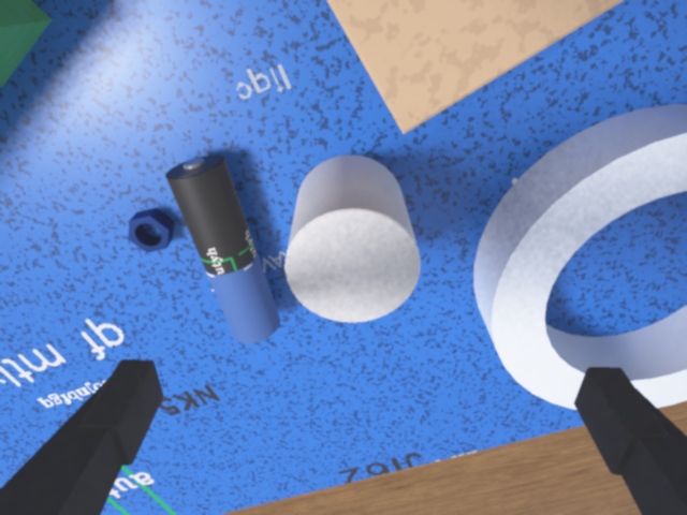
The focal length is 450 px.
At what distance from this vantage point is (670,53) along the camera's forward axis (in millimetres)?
131

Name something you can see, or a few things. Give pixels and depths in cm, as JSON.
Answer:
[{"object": "battery", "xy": [224, 246], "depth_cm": 14.3}, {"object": "nut", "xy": [147, 238], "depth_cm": 15.8}, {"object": "cylinder", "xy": [351, 241], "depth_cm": 11.6}]

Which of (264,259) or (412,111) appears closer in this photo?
(412,111)

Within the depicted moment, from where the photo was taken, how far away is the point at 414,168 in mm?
148

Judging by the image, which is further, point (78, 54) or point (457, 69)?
point (78, 54)

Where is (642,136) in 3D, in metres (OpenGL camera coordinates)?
(0.082, 0.033, -0.124)

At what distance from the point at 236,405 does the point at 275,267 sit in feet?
0.256

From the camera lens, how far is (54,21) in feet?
0.411

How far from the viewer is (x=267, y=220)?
0.518 ft

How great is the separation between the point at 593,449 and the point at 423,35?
1895 mm

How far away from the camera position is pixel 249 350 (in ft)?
0.622

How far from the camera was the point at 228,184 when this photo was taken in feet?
0.454

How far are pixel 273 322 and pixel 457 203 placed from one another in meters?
0.078

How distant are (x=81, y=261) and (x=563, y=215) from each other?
0.164 meters

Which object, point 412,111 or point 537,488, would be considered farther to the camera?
point 537,488

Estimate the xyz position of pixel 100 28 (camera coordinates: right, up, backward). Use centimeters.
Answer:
(-6.8, 6.4, -12.6)

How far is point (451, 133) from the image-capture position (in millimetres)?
142

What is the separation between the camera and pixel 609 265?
0.553 feet
